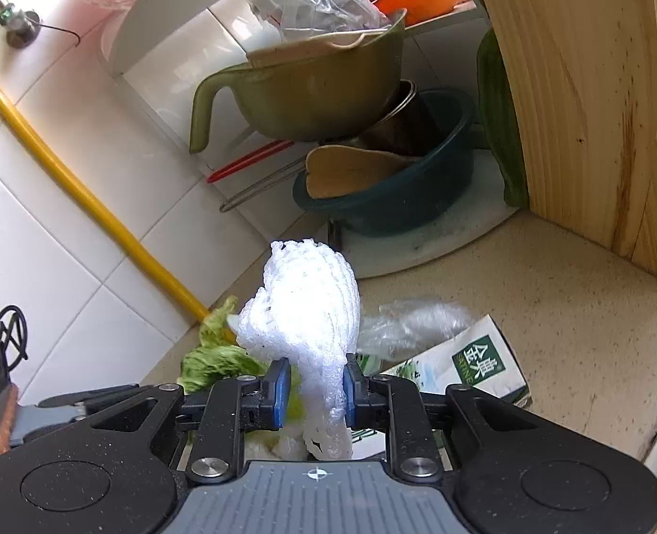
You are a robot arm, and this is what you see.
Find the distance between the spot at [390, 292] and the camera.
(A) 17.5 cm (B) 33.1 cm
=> B
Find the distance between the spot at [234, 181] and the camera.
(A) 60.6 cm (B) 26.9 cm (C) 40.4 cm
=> C
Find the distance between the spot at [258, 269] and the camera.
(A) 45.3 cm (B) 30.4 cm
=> A
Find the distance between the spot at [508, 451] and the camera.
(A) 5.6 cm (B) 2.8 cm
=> A
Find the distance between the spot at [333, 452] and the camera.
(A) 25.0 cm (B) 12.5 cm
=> B
